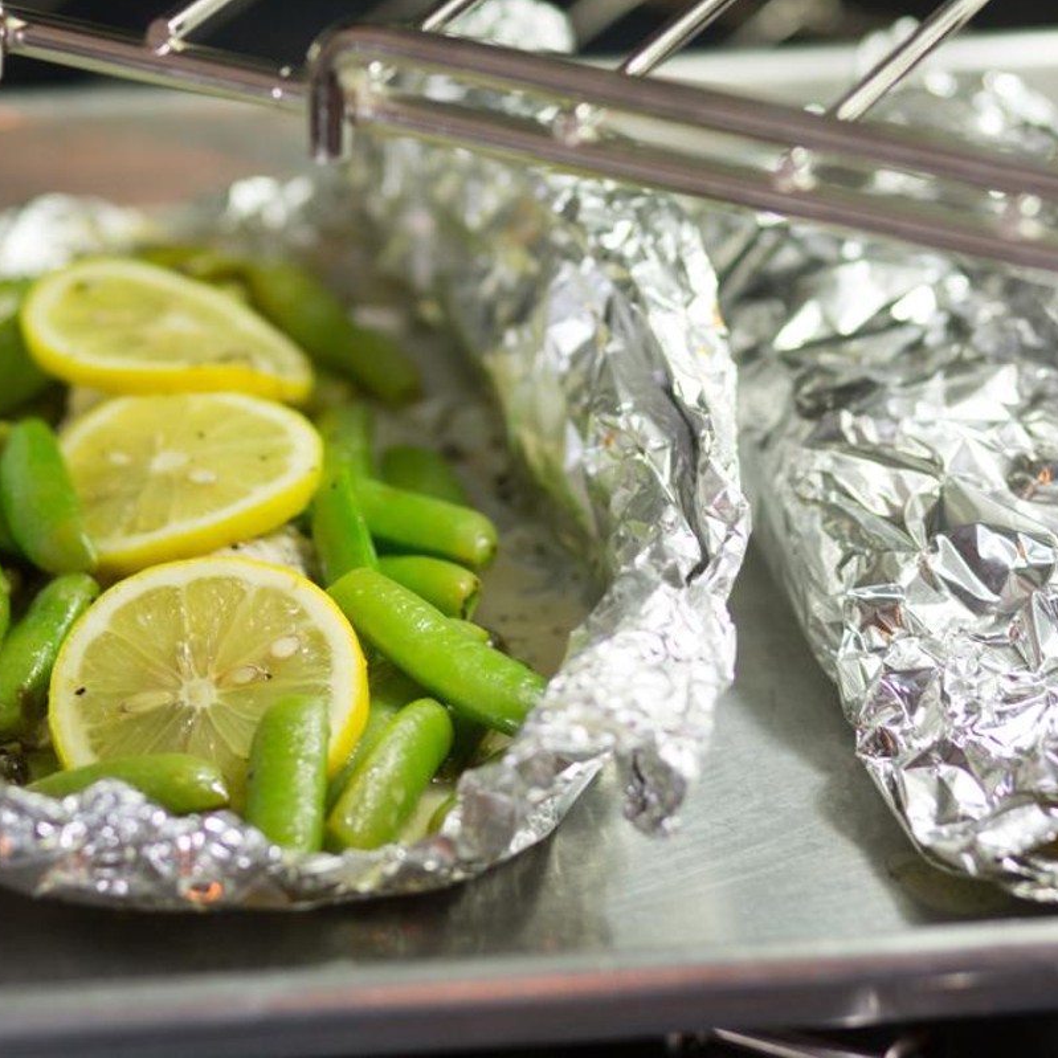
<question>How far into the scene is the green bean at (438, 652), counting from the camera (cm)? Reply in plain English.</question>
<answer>The distance from the camera to the green bean at (438, 652) comes out to 60 cm.</answer>
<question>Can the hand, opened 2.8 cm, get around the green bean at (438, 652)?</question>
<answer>yes</answer>
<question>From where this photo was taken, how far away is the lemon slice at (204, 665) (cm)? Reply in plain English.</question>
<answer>In this image, the depth of the lemon slice at (204, 665) is roughly 60 cm.</answer>
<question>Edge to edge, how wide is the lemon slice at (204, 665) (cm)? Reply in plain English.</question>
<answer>The physical width of the lemon slice at (204, 665) comes out to 5 cm.</answer>
